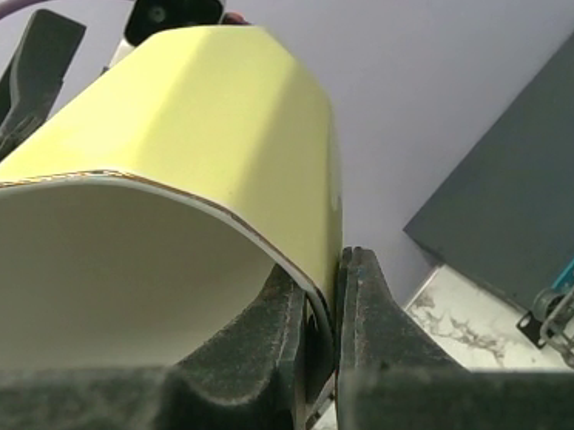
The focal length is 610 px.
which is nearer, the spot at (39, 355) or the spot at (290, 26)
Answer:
The spot at (39, 355).
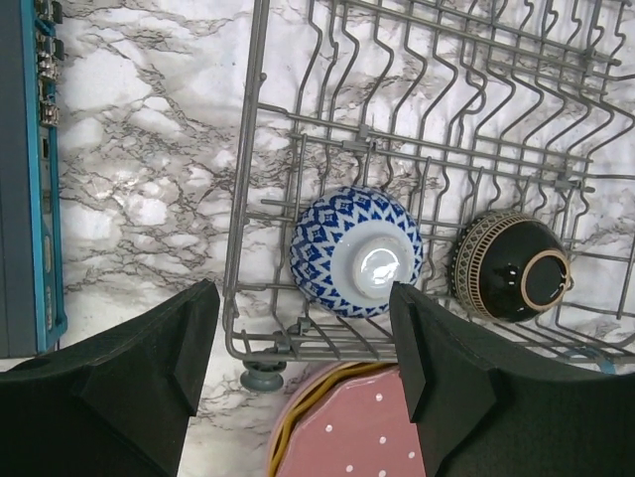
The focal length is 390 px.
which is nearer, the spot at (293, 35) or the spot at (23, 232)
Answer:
The spot at (23, 232).
